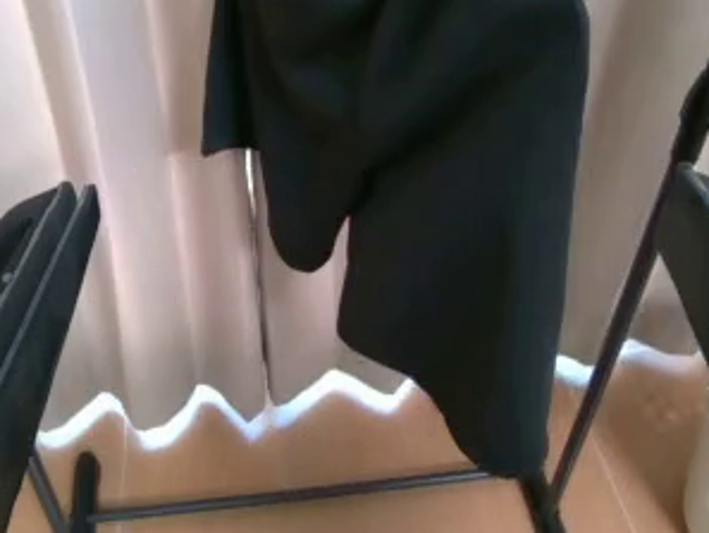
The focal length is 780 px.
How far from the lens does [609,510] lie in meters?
1.344

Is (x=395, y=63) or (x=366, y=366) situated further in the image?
(x=366, y=366)

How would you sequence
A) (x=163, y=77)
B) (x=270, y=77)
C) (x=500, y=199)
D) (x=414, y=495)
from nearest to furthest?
(x=500, y=199) → (x=270, y=77) → (x=163, y=77) → (x=414, y=495)

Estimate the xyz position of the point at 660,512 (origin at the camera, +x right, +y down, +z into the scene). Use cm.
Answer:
(51.1, 41.1, 134.4)

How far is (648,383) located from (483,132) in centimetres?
116.3

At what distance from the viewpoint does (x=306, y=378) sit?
1.449 metres

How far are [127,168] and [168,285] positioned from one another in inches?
9.66

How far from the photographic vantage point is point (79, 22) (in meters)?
0.859

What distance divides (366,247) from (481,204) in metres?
0.203

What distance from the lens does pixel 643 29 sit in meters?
1.057

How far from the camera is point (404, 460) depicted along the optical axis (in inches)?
55.36

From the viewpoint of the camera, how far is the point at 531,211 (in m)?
0.542

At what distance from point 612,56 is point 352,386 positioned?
74.9 centimetres

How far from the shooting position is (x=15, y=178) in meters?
1.012

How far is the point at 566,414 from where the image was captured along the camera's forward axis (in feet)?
4.844

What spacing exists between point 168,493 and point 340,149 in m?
0.876

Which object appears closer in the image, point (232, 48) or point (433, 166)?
point (433, 166)

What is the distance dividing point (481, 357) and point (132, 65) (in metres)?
0.556

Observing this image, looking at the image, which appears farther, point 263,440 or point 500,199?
point 263,440

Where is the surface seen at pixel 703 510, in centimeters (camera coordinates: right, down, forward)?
(53.4, 37.3, 123.3)

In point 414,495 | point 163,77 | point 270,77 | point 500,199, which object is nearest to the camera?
point 500,199

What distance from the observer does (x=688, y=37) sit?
3.448 feet

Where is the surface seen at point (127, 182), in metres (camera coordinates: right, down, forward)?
(-0.303, -0.112, 1.026)
